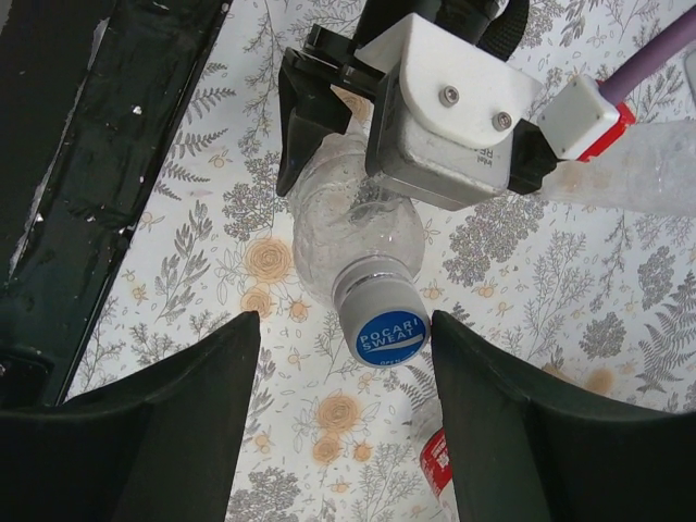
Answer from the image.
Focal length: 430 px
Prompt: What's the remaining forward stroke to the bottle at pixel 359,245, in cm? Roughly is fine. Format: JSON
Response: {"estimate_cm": 3}

